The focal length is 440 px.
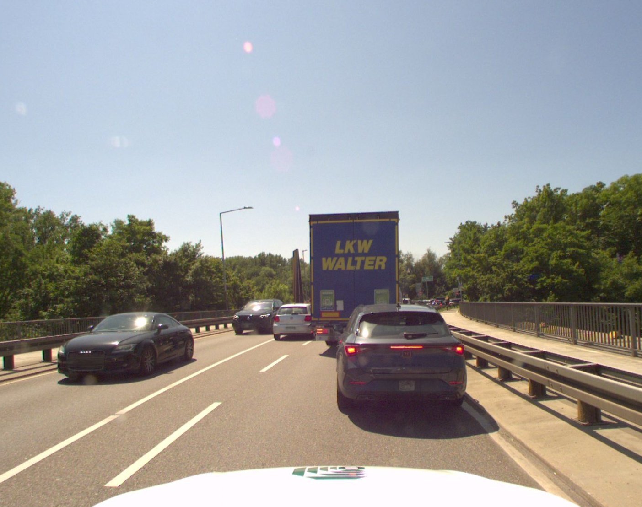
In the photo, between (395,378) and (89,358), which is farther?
(89,358)

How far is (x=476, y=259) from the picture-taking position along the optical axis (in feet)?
160

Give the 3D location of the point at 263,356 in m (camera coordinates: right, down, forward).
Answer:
(-1.63, 2.87, 12.27)

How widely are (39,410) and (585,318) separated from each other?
10793 millimetres

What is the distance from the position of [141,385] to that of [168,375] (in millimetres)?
986

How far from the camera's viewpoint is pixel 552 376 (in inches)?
189

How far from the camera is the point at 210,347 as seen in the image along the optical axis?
49.8ft

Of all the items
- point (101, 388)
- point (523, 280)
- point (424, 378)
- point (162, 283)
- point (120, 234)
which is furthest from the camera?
point (523, 280)

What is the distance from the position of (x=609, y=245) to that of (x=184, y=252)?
171 feet

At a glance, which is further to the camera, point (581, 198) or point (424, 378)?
point (581, 198)

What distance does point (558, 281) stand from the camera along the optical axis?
137 feet

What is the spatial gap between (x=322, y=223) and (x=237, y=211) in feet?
73.3

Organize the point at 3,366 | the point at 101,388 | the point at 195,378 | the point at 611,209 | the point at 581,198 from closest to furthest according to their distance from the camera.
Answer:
the point at 101,388 < the point at 195,378 < the point at 3,366 < the point at 581,198 < the point at 611,209

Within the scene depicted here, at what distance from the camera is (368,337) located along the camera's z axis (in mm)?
5418

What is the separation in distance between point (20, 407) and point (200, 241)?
32.8m

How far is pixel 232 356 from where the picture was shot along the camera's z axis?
12337mm

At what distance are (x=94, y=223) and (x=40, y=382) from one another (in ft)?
93.6

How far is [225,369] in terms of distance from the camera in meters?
9.80

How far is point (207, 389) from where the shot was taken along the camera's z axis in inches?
298

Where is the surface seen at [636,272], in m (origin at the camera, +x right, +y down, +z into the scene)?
(31.64, 1.91, 44.38)

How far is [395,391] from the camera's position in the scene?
521cm

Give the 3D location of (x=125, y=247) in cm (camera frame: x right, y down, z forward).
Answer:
(-1488, -36, 3395)

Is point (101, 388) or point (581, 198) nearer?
point (101, 388)
